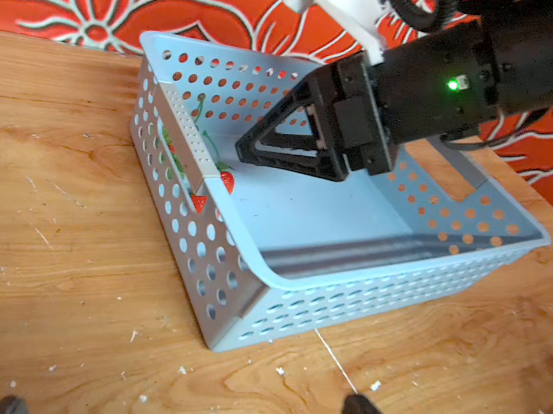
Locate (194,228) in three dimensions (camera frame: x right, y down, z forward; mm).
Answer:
(-50, 12, 237)

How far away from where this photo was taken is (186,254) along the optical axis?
244 mm

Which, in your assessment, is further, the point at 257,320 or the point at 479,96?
the point at 479,96

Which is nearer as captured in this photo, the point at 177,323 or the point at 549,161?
the point at 177,323

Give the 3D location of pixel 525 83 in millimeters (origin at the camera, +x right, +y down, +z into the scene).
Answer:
(119, -58, 229)

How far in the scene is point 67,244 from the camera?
226 mm

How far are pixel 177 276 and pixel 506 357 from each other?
0.284 m

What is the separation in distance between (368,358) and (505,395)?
0.119 meters

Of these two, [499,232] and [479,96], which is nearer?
[479,96]

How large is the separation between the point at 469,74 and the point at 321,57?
38.7 cm

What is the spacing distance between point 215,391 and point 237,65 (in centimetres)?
23.1

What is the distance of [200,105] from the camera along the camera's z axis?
33.7 centimetres

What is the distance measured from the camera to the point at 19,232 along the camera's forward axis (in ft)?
0.700

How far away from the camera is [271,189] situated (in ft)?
1.202

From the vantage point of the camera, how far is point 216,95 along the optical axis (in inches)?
13.46

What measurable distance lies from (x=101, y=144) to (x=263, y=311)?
186 millimetres

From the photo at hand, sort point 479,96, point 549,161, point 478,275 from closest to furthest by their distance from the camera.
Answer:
1. point 479,96
2. point 478,275
3. point 549,161

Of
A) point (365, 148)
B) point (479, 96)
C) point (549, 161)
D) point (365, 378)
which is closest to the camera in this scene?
point (479, 96)

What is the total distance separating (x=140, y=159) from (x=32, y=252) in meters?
0.111

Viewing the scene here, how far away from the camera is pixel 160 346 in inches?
8.65

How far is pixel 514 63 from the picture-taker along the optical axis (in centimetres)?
22.7

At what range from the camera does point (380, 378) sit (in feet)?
0.961

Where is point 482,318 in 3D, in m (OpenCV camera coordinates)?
(0.171, 0.089, 0.402)
